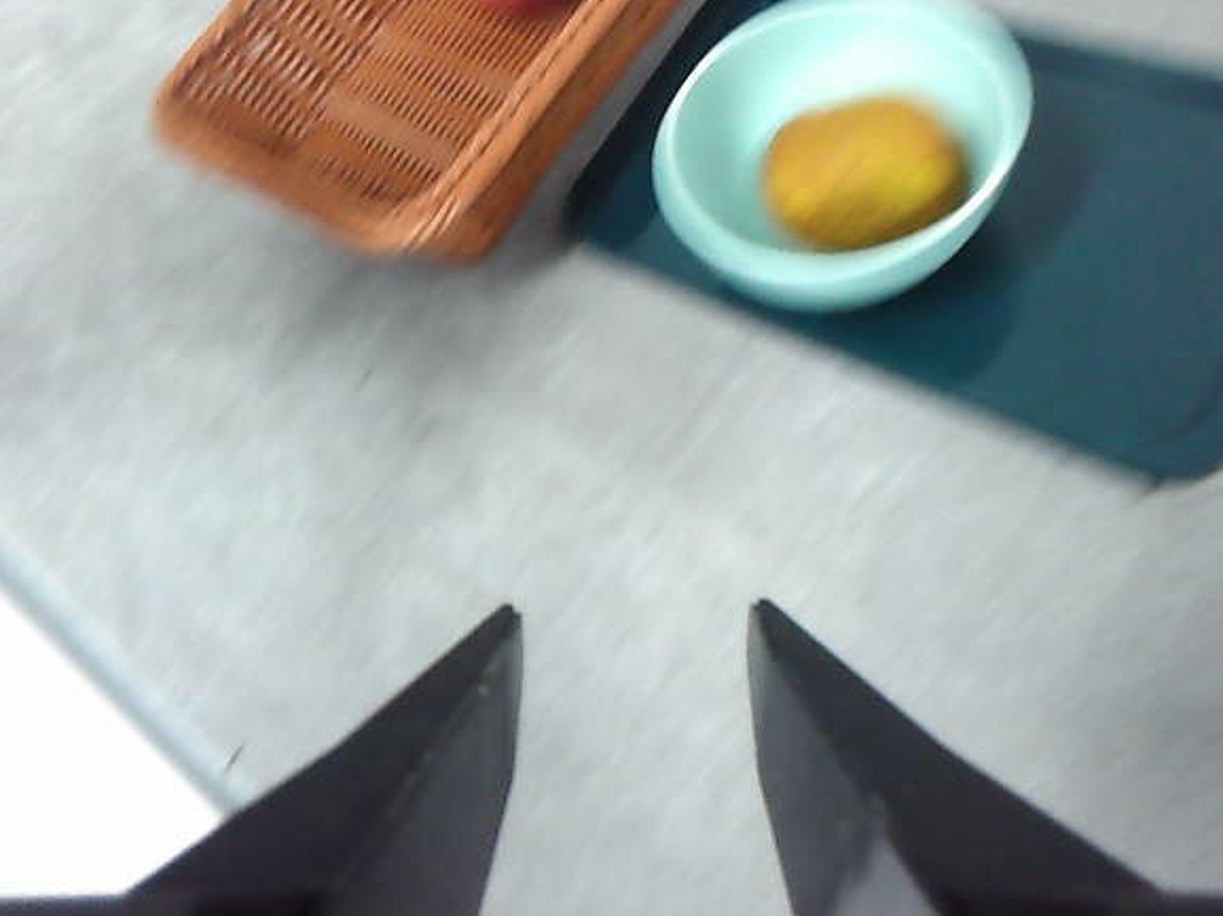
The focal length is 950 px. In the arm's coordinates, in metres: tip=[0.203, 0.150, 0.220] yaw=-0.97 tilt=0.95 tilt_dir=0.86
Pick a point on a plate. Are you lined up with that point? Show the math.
Plate: pixel (1143, 261)
Where the gripper would land, going straight down: (849, 824)
Gap right in the picture ≈ 0.120 m
Gap up in the picture ≈ 0.173 m
Picture right, in the arm's axes = (cos(yaw), sin(yaw)) = (cos(-0.97), sin(-0.97)) = (0.565, -0.825)
Picture up, in the arm's axes = (-sin(yaw), cos(yaw)) = (0.825, 0.565)
Move = gap right · picture right + gap up · picture up = 0.120 · (0.565, -0.825) + 0.173 · (0.825, 0.565) = (0.211, -0.001) m
Goal = tip + move = (0.203, 0.150) + (0.211, -0.001) = (0.414, 0.149) m
Distance to move = √(0.211² + (-0.001)²) = 0.211 m
Lined up (within 0.02 m)? 0.211 ≥ 0.02, so no
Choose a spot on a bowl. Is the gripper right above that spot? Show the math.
Bowl: pixel (783, 79)
Where the gripper would land, going straight down: (849, 824)
Gap right in the picture ≈ 0.011 m, after correcting for the viewing angle (in raw pixels, the point is left of the landing spot)
Gap up in the picture ≈ 0.259 m
Picture right, in the arm's axes = (cos(yaw), sin(yaw)) = (cos(-0.97), sin(-0.97)) = (0.565, -0.825)
Picture up, in the arm's axes = (-sin(yaw), cos(yaw)) = (0.825, 0.565)
Move = gap right · picture right + gap up · picture up = 0.011 · (0.565, -0.825) + 0.259 · (0.825, 0.565) = (0.220, 0.137) m
Goal = tip + move = (0.203, 0.150) + (0.220, 0.137) = (0.423, 0.287) m
Distance to move = √(0.220² + 0.137²) = 0.259 m
Lined up (within 0.02 m)? 0.259 ≥ 0.02, so no
